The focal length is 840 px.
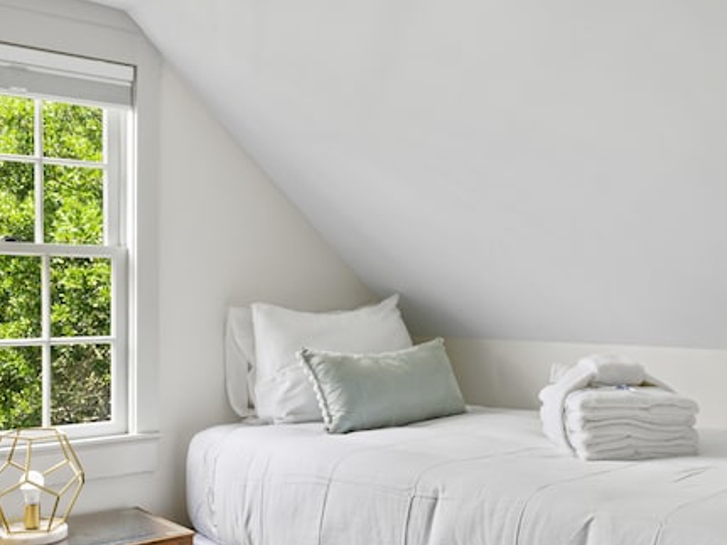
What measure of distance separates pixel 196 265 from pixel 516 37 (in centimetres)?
157

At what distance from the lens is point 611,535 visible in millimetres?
1693

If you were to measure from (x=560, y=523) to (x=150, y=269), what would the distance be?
1.83 m

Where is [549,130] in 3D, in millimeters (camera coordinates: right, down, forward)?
(523, -399, 2374)

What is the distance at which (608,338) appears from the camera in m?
3.03

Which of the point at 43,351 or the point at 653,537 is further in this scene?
the point at 43,351

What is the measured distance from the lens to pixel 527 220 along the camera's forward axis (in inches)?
108

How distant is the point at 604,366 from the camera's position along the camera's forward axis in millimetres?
2423

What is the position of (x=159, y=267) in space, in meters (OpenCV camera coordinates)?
(-0.75, -0.02, 3.09)

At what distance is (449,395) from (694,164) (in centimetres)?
124

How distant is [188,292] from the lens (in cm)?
317

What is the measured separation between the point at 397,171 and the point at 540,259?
0.58 m

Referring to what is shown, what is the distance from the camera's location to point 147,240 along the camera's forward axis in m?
3.05

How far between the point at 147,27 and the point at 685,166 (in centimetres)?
191

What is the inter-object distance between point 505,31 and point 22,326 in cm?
187

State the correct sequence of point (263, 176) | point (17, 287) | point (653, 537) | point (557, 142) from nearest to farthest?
point (653, 537)
point (557, 142)
point (17, 287)
point (263, 176)

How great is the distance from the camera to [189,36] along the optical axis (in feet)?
9.54

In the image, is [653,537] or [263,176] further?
[263,176]

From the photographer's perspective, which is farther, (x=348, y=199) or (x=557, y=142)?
(x=348, y=199)

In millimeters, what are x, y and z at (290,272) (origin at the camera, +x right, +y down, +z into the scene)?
(-302, 0, 3498)

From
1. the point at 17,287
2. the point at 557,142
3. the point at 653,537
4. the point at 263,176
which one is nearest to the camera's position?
the point at 653,537

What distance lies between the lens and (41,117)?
2934 mm

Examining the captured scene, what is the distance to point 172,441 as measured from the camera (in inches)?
123
